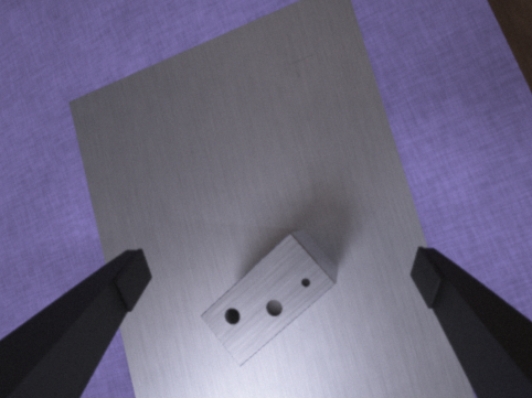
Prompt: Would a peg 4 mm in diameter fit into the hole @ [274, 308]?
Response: Yes

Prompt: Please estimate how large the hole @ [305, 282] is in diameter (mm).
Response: 4

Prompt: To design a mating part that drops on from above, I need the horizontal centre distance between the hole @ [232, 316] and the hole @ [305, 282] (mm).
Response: 41

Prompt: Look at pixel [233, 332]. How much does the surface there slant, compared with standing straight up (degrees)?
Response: 90

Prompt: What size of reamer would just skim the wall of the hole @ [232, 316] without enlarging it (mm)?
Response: 8

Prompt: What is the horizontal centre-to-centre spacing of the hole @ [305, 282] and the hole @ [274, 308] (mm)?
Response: 20

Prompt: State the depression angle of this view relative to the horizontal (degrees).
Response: 73

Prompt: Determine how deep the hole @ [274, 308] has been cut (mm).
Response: 5

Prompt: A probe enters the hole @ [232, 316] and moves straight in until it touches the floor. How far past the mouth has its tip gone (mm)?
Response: 13

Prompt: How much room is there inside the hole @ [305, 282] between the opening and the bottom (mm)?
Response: 6

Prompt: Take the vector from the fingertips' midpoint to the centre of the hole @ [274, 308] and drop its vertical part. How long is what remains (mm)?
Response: 30

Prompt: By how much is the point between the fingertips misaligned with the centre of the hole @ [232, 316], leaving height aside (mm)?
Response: 46

